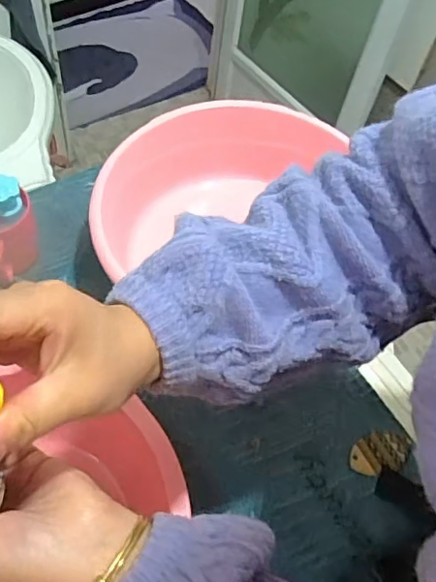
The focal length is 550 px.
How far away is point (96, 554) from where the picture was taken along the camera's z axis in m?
0.273

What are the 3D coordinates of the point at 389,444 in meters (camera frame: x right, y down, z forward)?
(0.171, 0.155, 0.631)

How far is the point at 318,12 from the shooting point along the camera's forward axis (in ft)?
4.529

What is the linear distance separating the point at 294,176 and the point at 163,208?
44.1 cm

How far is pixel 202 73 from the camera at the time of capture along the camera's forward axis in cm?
214.0

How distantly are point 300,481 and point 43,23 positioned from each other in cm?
125.9

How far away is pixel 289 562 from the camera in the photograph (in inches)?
21.69

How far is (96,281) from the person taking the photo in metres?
0.699

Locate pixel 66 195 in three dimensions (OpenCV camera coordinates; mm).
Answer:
(-219, -140, 748)

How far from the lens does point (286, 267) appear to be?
0.311 m

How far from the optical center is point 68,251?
0.707 meters

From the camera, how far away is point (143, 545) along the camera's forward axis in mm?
282

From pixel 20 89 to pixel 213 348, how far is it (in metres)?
0.928

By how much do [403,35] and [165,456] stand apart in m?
1.175

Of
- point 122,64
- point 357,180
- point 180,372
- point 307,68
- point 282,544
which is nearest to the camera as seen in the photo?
point 180,372

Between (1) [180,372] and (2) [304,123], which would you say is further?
(2) [304,123]

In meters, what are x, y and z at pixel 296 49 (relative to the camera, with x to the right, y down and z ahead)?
(0.210, -0.673, 1.513)

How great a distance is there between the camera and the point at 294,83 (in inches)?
65.34

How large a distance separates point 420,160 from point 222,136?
44.7 cm

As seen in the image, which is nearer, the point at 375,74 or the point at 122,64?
the point at 375,74

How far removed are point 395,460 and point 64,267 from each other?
1.424ft

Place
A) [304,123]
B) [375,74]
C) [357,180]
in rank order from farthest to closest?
[375,74] > [304,123] > [357,180]

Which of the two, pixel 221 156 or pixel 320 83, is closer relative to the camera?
pixel 221 156
